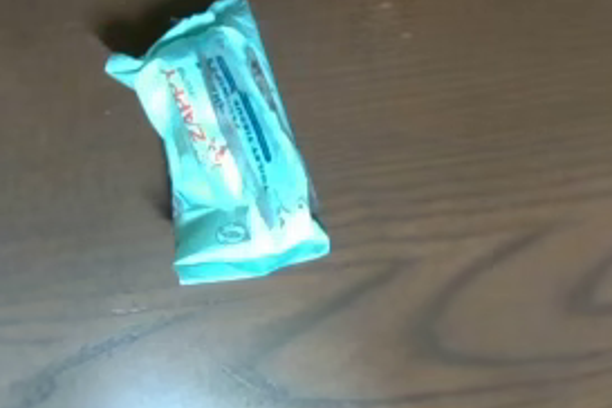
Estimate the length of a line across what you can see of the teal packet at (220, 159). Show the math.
Actual size ≈ 11.4 cm
Edges: (173, 24), (260, 274)
Apparent size = sqrt((260 - 173)^2 + (274 - 24)^2) = 265 px
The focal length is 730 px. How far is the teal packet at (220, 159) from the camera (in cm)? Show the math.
Distance = focal length * actual size / apparent size = 730 * 11.4 / 265 = 31.4 cm
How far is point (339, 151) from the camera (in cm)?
36.3
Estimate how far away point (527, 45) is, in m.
0.383
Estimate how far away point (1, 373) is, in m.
0.332
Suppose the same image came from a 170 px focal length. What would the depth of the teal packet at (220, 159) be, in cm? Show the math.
Distance = focal length * actual size / apparent size = 170 * 11.4 / 265 = 7.3 cm
